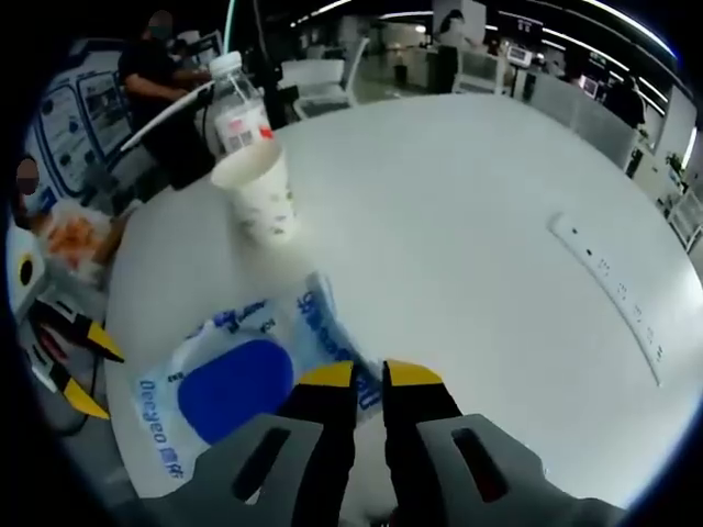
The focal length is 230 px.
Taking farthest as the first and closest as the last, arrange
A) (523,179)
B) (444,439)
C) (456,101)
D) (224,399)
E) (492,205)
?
1. (456,101)
2. (523,179)
3. (492,205)
4. (224,399)
5. (444,439)

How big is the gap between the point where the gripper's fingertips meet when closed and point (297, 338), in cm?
5.9

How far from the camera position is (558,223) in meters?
0.204

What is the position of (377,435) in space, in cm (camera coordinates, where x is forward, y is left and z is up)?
(11.2, -0.9, -11.1)

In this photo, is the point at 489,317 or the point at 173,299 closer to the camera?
the point at 489,317

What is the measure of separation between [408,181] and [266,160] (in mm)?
155

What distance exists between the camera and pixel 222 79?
0.453 feet

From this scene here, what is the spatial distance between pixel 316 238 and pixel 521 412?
0.223 metres

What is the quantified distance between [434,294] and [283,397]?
129mm

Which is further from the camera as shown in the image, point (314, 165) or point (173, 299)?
point (314, 165)

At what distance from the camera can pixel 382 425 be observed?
11.7cm

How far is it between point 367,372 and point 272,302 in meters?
0.092

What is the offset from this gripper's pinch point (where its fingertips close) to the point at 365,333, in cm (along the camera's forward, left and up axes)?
(2.8, 1.0, 0.2)

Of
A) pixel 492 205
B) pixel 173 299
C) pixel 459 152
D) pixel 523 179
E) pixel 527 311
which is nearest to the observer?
pixel 527 311

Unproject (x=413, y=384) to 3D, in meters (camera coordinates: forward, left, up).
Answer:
(0.079, -0.020, -0.050)

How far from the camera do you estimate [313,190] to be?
25.6 cm

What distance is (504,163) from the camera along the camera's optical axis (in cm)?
28.1

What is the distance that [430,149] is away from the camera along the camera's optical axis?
30.0cm

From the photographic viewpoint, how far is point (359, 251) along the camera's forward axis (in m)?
0.198

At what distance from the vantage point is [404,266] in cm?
18.6

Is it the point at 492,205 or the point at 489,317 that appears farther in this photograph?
the point at 492,205

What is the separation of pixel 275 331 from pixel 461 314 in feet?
0.446

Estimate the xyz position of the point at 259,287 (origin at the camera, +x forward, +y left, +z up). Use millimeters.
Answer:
(183, 87, -27)

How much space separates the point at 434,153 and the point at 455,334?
0.249 metres

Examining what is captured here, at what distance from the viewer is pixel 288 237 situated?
0.210 meters

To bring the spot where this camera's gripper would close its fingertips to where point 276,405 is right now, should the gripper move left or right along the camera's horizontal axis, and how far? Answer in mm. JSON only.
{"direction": "left", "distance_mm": 67}

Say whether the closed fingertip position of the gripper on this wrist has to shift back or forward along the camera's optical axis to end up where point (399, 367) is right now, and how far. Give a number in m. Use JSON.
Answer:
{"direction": "back", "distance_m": 0.032}
